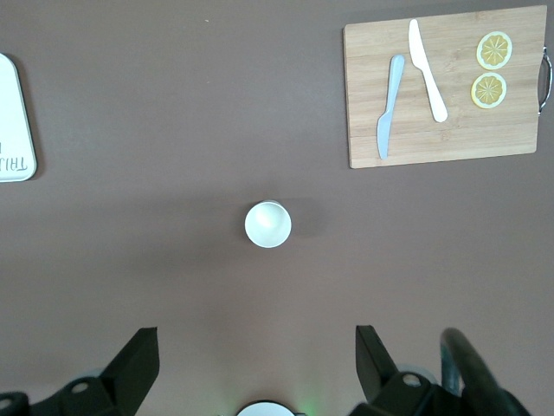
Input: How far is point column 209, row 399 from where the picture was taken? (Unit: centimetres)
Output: 71.1 cm
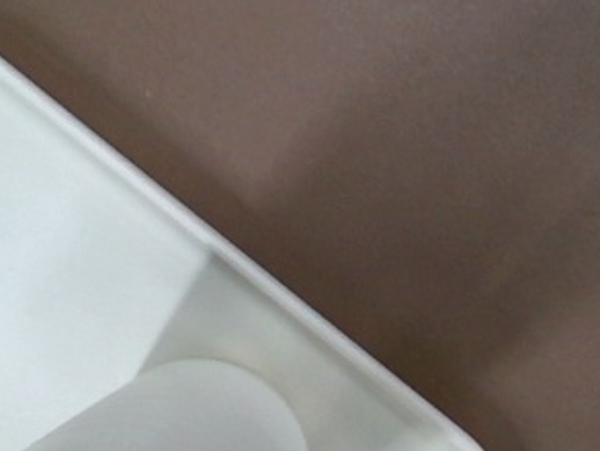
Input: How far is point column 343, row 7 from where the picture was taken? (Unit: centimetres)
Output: 20.0 cm
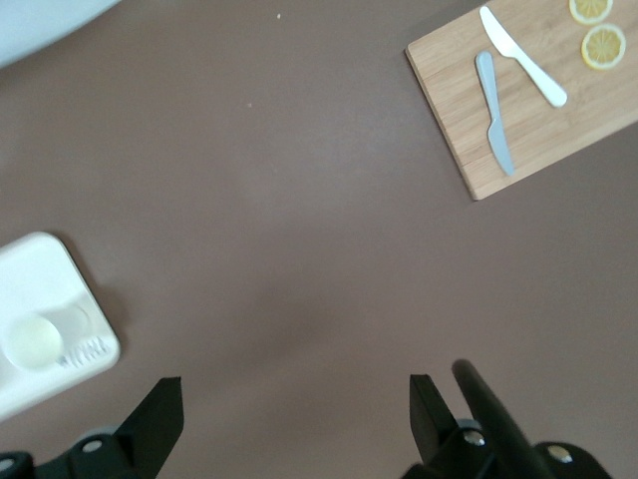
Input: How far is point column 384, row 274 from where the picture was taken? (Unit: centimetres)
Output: 57.8 cm
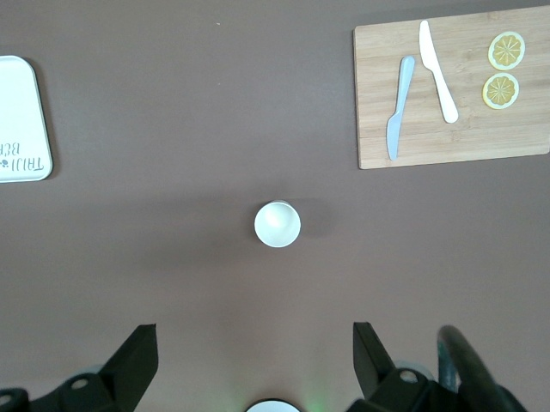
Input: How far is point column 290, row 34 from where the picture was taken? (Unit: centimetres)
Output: 56.7 cm
